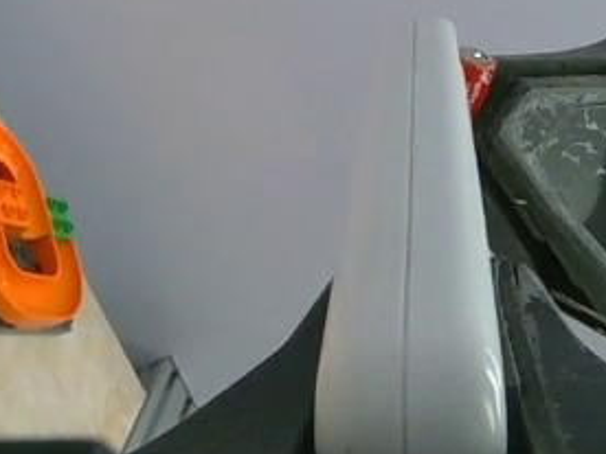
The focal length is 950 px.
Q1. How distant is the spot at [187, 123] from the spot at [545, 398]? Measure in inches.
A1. 28.8 in

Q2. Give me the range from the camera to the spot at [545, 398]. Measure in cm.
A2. 9.5 cm

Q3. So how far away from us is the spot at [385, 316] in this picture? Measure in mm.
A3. 94 mm

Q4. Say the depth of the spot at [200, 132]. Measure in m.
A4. 0.811 m

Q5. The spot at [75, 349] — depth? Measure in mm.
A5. 738 mm

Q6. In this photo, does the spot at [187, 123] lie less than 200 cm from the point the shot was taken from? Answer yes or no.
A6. Yes

